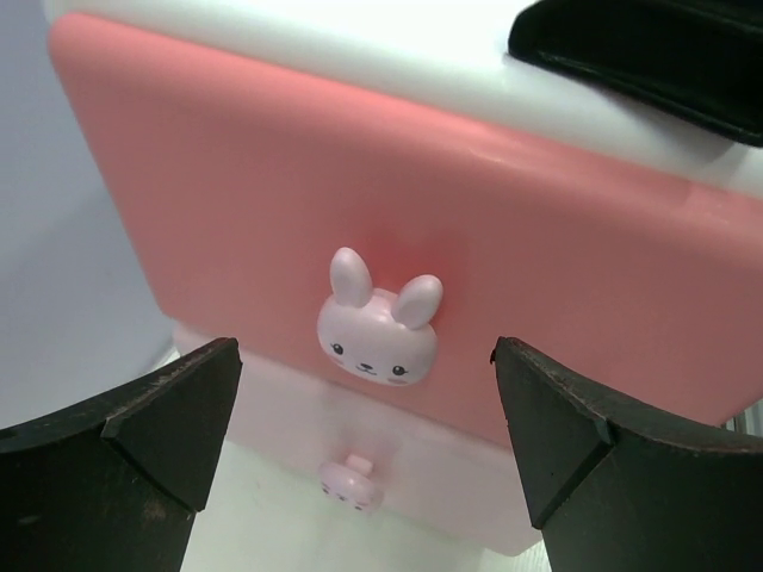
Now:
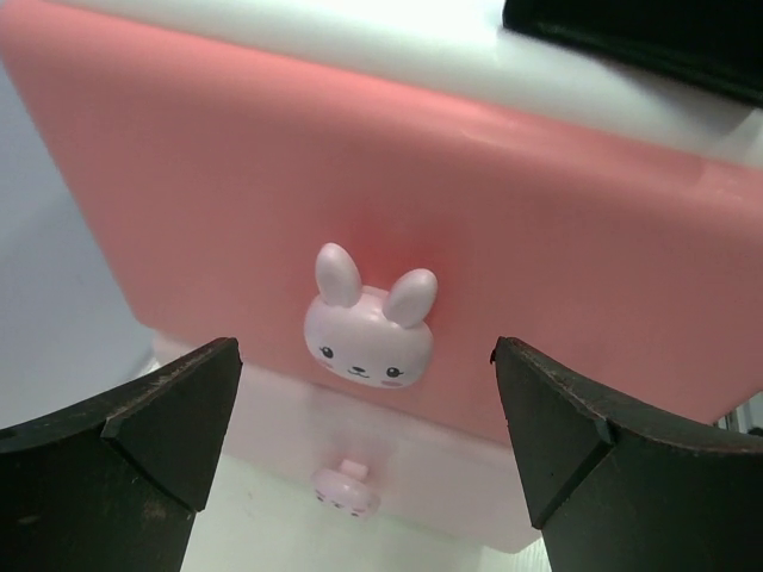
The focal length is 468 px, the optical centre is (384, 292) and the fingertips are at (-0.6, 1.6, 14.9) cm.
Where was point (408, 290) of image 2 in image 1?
[415, 294]
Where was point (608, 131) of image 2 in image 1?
[606, 155]
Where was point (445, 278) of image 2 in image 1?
[451, 284]
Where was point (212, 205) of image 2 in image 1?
[236, 207]
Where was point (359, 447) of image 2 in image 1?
[366, 442]
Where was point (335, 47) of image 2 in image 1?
[353, 67]
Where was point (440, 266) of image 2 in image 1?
[446, 273]
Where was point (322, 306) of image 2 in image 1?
[334, 306]
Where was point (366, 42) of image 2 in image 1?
[383, 64]
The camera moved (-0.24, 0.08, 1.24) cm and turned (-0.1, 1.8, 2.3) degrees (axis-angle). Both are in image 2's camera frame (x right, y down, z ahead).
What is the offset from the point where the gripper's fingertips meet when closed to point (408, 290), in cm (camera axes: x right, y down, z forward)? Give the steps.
Same point in image 1: (415, 294)
Lens distortion: small
Corrected for the turn = (415, 294) rotated by (0.1, -1.8, -2.3) degrees = (400, 292)
Shift in x = 400 - 408 = -8 px, too small to triangulate
Depth by eye ≈ 16.6 cm
Right of the camera = (x - centre x) * depth / focal length = (408 - 384) * 16.6 / 468 = 0.9 cm
Down from the camera = (y - centre y) * depth / focal length = (290 - 292) * 16.6 / 468 = -0.1 cm
From the fingertips = (right, down, depth) - fingertips = (0.9, -0.1, 16.6) - (-0.6, 1.6, 14.9) = (1.5, -1.7, 1.7) cm
If I closed now, would that point be between the fingertips? no
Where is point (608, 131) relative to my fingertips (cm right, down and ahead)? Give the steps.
Same point in image 1: (606, 155)
Lens distortion: small
Corrected for the turn = (606, 155) rotated by (0.1, -1.8, -2.3) degrees = (583, 148)
Shift in x = 583 - 608 = -25 px
Pixels from centre = 583 - 384 = 199 px
Depth = (focal length * move right - pixels from centre * move ahead) / shift = (468 * (-0.24) - 199 * 1.24) / (-25) = (-112.32 - 246.76) / (-25) = -359.08 / (-25) = 14.4 cm
Right of the camera = (x - centre x) * depth / focal length = (608 - 384) * 14.4 / 468 = 6.9 cm
Down from the camera = (y - centre y) * depth / focal length = (131 - 292) * 14.4 / 468 = -5.0 cm
From the fingertips = (right, down, depth) - fingertips = (6.9, -5.0, 14.4) - (-0.6, 1.6, 14.9) = (7.5, -6.6, -0.5) cm
If I closed now, would that point be between the fingertips? no
